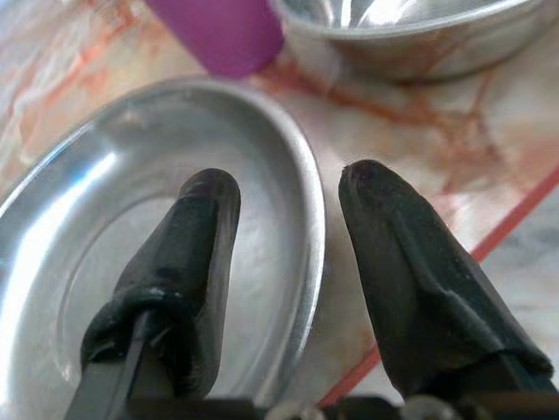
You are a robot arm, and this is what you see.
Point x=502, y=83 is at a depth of fourteen centimetres.
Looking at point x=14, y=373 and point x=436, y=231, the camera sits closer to point x=436, y=231.
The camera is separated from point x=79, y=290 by nineteen centimetres.
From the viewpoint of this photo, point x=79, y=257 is nineteen centimetres away.
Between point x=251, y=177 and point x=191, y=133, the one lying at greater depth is point x=191, y=133.
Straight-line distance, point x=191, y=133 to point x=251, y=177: five centimetres.
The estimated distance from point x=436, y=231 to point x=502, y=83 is eleven centimetres.
